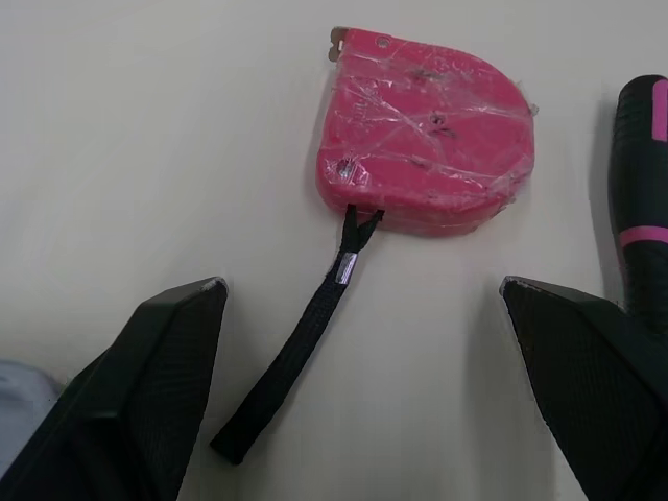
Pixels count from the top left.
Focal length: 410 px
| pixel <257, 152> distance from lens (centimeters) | 12.4 |
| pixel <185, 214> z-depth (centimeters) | 11.3 |
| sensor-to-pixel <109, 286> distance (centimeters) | 10.3 |
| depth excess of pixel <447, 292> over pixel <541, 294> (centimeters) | 2.8 |
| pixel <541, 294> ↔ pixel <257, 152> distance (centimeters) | 8.7 |
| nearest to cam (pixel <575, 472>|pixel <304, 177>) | pixel <575, 472> |
